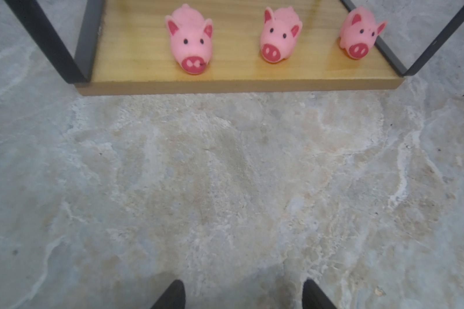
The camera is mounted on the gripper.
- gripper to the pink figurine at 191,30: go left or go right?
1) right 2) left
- 2
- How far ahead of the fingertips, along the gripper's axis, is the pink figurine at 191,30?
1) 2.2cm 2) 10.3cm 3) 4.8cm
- 2
